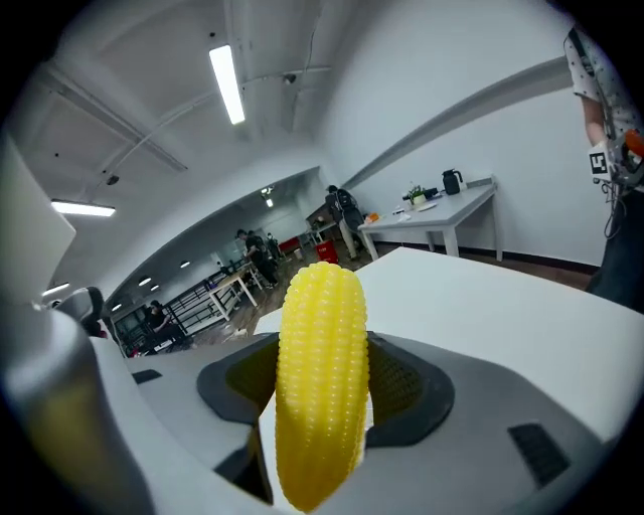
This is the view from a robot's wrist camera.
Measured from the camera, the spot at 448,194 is 1.13 m away.
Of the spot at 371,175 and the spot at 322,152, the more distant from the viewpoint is the spot at 322,152.
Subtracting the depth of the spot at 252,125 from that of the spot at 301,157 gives 0.78 m.
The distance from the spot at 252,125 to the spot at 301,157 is 1.24 m.
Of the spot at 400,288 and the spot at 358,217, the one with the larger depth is the spot at 358,217.
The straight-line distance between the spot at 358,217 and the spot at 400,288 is 2.20 m.
